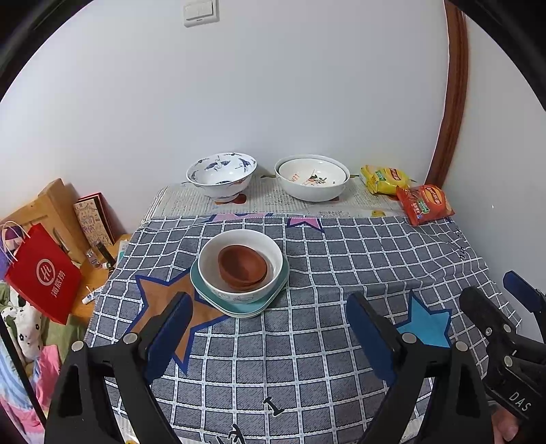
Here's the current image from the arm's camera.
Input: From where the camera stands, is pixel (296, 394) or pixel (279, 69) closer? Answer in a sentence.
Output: In this photo, of pixel (296, 394) and pixel (279, 69), the one closer to the camera is pixel (296, 394).
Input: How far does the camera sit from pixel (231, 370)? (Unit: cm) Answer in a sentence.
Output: In camera coordinates, pixel (231, 370) has a depth of 24.2 cm.
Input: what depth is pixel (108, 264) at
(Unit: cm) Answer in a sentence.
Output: Relative to the camera, pixel (108, 264) sits at a depth of 57.3 cm.
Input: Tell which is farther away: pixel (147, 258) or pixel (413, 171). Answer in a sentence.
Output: Of pixel (147, 258) and pixel (413, 171), the one sitting further away is pixel (413, 171).
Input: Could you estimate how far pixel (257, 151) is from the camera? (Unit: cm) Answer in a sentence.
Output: The estimated depth of pixel (257, 151) from the camera is 57.4 cm.
